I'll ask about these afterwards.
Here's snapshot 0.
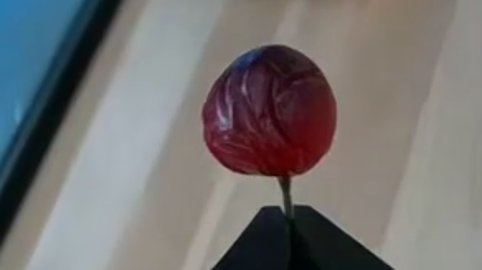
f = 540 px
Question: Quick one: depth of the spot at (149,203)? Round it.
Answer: The depth is 0.30 metres.

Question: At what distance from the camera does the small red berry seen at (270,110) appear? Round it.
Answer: Looks like 0.10 metres.

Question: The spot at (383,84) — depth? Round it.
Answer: That's 0.26 metres.

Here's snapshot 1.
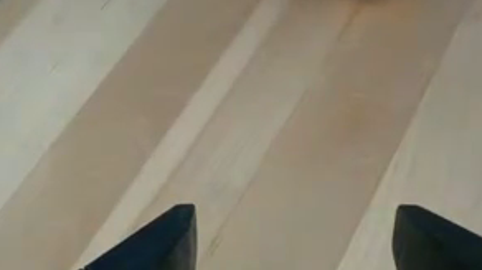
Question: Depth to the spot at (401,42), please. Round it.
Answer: The camera is 0.26 metres from the spot at (401,42).

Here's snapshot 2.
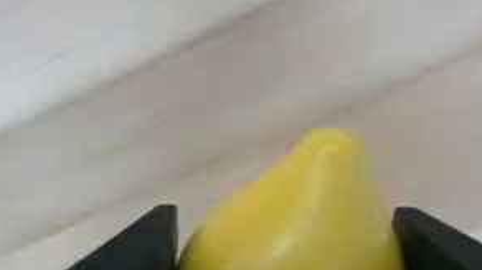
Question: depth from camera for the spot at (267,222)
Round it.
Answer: Roughly 0.10 metres.

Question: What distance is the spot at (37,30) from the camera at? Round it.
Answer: I'd say 0.14 metres.

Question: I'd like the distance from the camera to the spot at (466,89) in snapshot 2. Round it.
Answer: 0.14 metres or so.

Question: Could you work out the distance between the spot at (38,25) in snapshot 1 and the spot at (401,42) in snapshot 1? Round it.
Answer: I'd say 0.19 metres.

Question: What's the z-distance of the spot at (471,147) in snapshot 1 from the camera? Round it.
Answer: 0.22 metres or so.

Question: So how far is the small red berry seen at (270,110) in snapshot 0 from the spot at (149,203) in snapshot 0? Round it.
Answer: Just about 0.21 metres.

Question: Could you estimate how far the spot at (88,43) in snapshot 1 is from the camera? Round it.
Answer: 0.28 metres, roughly.

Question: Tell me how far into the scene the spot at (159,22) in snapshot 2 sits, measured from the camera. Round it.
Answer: It's about 0.13 metres away.

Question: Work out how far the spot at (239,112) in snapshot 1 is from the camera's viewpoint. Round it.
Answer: Depth: 0.25 metres.

